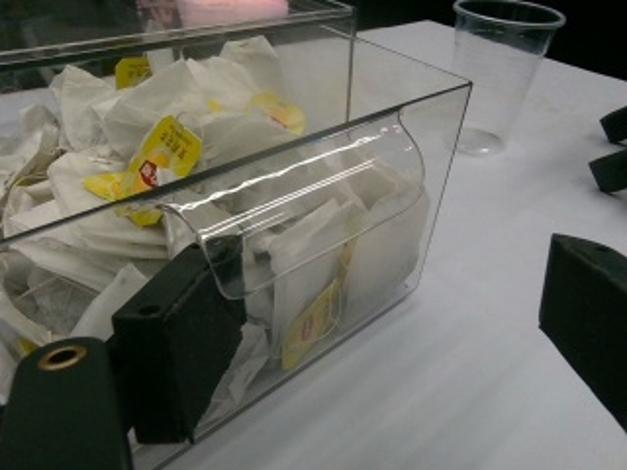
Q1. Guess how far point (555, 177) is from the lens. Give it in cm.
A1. That's 28.6 cm.

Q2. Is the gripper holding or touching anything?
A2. The black finger on the left seems to be up against the clear plastic bin of tea bags, but nothing is gripped between the fingers.

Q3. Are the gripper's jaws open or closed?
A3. They are open.

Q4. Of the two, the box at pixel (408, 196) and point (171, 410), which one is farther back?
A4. The box at pixel (408, 196) is the farther one.

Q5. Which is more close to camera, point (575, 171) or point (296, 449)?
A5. The closer one is point (296, 449).

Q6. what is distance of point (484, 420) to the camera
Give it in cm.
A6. 15.6 cm.

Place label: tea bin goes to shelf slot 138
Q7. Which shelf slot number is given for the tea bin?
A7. Slot 138

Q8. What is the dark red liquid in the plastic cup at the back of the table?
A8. There is no dark red liquid in it; the clear plastic cup looks empty.

